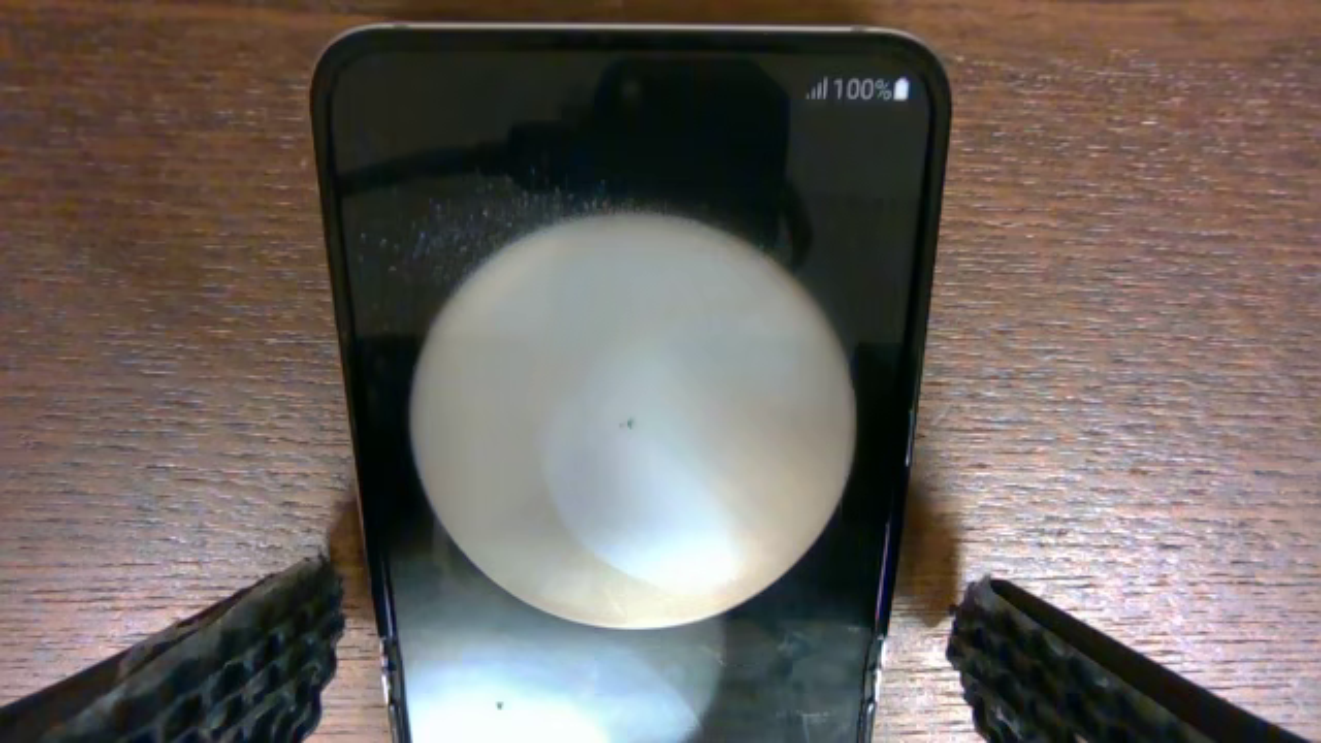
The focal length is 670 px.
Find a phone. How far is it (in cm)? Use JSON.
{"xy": [502, 131], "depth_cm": 7.5}
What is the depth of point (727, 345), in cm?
8.1
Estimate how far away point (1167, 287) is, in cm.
8.9
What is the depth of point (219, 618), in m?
0.074
